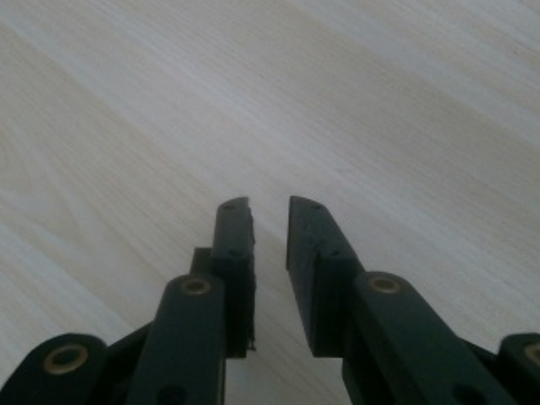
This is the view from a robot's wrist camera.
How much distance separates the camera from point (x=426, y=225)? (Unit: meters) Answer: 0.134 m
What's the range from the camera to point (x=144, y=203)? (Unit: meters) Answer: 0.135 m
Is point (x=220, y=81) at less than 0.07 m from the camera? Yes or no? Answer: no
If I'm looking through this camera, how far away is point (x=270, y=208)? (Unit: meters) Answer: 0.136 m
